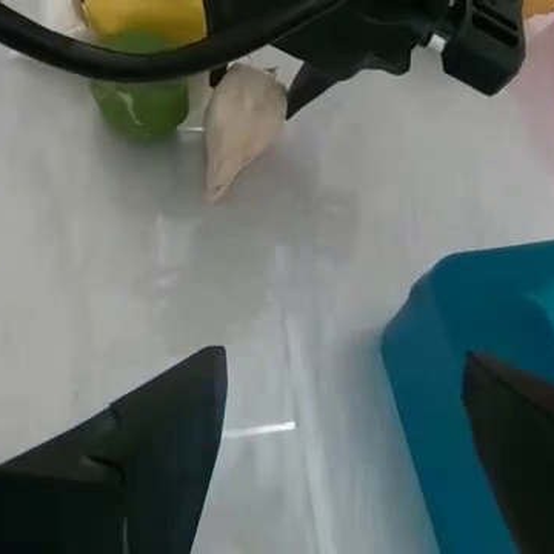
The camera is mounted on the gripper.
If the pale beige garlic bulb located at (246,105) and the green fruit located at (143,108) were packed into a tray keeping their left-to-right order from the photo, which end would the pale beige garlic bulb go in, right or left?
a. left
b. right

b

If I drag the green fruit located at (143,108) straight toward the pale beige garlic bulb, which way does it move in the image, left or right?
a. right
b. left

a

